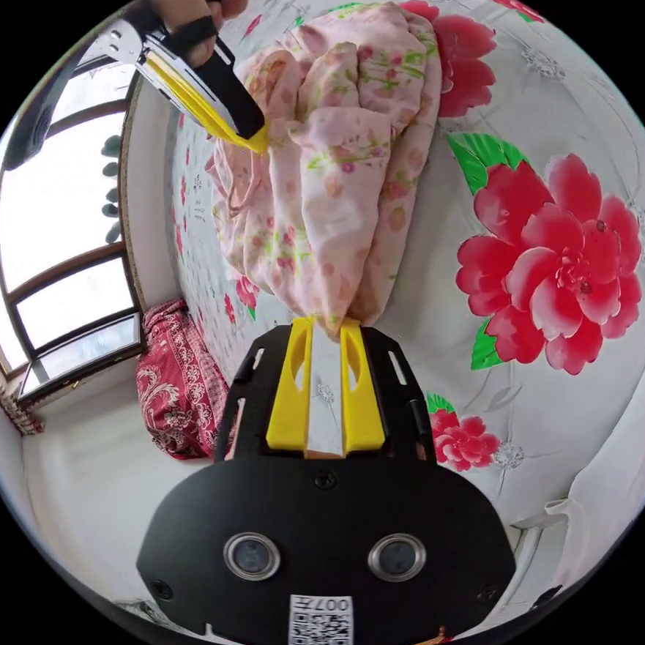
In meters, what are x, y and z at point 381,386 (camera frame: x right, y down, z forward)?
(0.024, 0.026, 0.080)

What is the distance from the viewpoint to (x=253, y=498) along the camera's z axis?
41mm

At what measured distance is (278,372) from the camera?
8.6 centimetres

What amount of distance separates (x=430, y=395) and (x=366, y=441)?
10.8 centimetres

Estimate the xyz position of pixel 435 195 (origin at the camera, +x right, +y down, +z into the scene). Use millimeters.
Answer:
(65, -74, 95)

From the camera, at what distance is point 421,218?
0.106 m

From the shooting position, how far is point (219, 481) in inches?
1.72

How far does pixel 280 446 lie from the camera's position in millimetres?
61

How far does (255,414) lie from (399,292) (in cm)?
11.6

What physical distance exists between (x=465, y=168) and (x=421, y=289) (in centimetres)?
8.0

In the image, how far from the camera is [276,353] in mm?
94

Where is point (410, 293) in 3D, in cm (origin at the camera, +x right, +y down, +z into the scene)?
(5.9, -2.0, 12.9)

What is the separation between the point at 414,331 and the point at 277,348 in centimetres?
9.5

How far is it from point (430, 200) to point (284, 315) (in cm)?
19.4

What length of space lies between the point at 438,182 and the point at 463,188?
1.5 cm

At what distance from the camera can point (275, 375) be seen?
0.277 ft

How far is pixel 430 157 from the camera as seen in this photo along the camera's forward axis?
8.7cm

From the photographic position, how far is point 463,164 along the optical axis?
7.5cm
